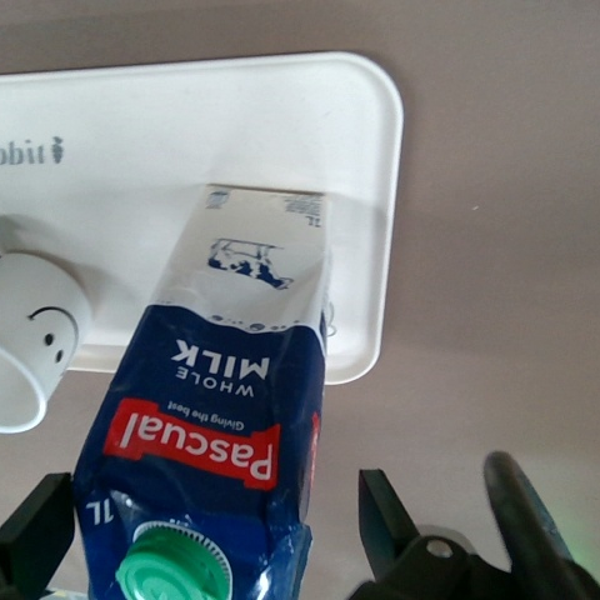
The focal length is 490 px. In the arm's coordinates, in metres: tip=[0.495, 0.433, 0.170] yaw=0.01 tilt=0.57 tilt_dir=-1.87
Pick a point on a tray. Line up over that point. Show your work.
Tray: pixel (133, 150)
Where the gripper would land: (279, 233)
Gap right in the picture ≈ -0.086 m
Gap up in the picture ≈ 0.048 m
Picture right, in the arm's axes = (cos(yaw), sin(yaw)) = (cos(0.01), sin(0.01)) = (1.000, 0.010)
Picture up, in the arm's axes = (-sin(yaw), cos(yaw)) = (-0.010, 1.000)
Move = gap right × picture right + gap up × picture up = -0.086 × (1.000, 0.010) + 0.048 × (-0.010, 1.000) = (-0.086, 0.047) m
New position = tip + move = (0.495, 0.433) + (-0.086, 0.047) = (0.409, 0.480) m
Distance to move = √((-0.086)² + 0.047²) = 0.098 m
Lined up before the move (within 0.02 m)? 0.098 ≥ 0.02, so no
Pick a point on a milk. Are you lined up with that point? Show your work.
Milk: pixel (234, 374)
Where the gripper would land: (279, 233)
Gap right in the picture ≈ 0.001 m
Gap up in the picture ≈ 0.022 m (measured parallel to the ground, though from here the point appears below the landing spot)
Picture right, in the arm's axes = (cos(yaw), sin(yaw)) = (cos(0.01), sin(0.01)) = (1.000, 0.010)
Picture up, in the arm's axes = (-sin(yaw), cos(yaw)) = (-0.010, 1.000)
Move = gap right × picture right + gap up × picture up = 0.001 × (1.000, 0.010) + 0.022 × (-0.010, 1.000) = (0.001, 0.022) m
New position = tip + move = (0.495, 0.433) + (0.001, 0.022) = (0.496, 0.455) m
Distance to move = √(0.001² + 0.022²) = 0.022 m
Lined up (within 0.02 m)? 0.022 ≥ 0.02, so no
